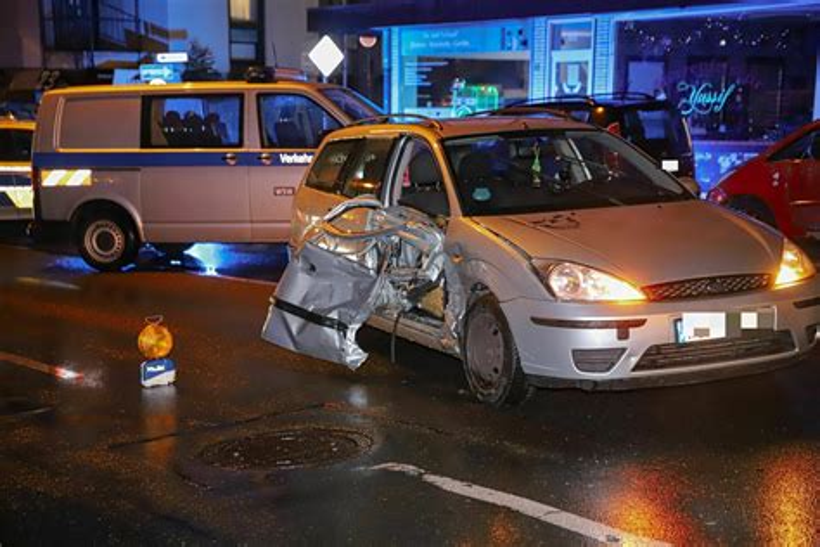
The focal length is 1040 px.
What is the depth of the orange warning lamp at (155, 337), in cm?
690.2
